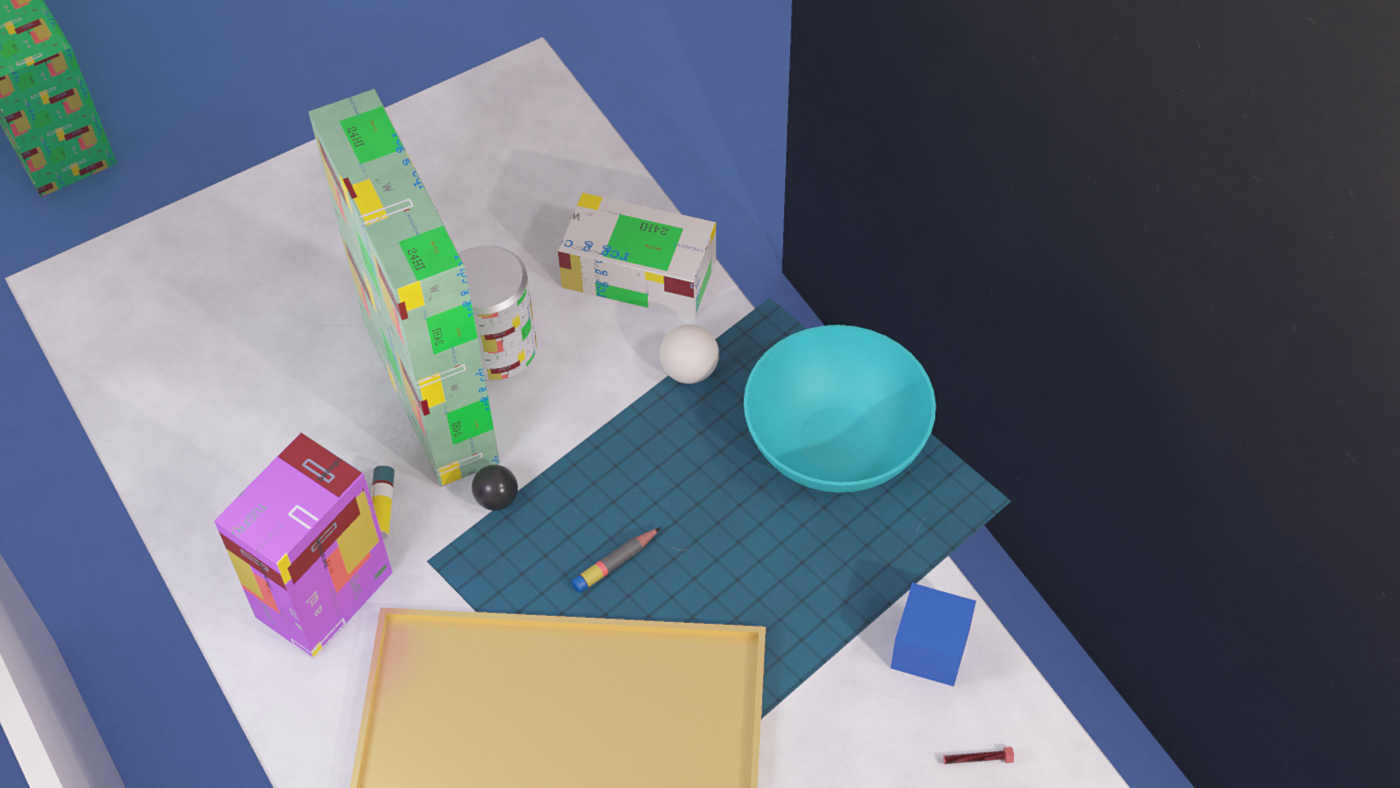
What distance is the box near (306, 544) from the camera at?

about 1.54 m

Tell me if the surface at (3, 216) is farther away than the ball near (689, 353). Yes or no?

yes

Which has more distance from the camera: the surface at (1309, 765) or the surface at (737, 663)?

the surface at (1309, 765)

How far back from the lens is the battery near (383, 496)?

about 1.72 m

